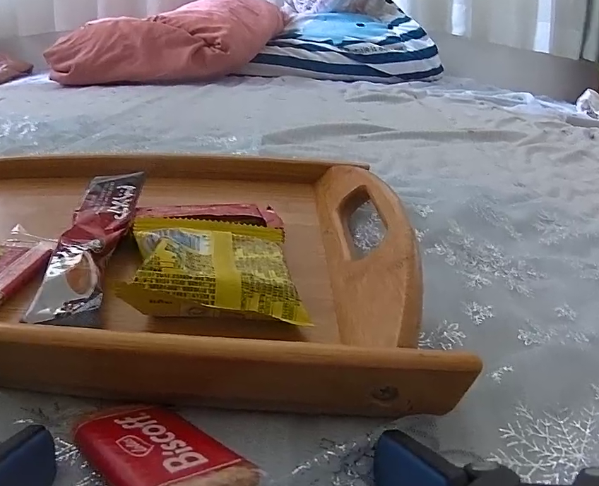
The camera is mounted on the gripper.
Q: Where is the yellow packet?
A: In the wooden tray.
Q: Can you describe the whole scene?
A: A wooden tray holding several packets sits on a bed covered with a pale, patterned sheet, and another packet lies in front of it. Pillows or cushions and light curtains are in the background, and parts of the gripper show at the bottom of the photo.
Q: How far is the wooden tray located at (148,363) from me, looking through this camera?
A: 0.156 m.
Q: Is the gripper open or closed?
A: It is open.
